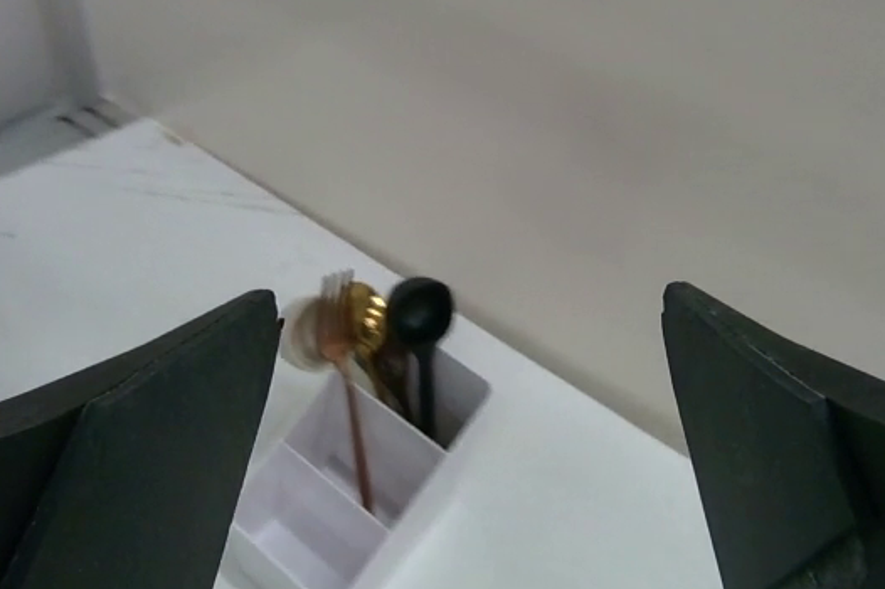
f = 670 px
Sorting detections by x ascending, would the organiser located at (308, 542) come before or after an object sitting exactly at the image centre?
before
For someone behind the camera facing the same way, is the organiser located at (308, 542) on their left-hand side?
yes
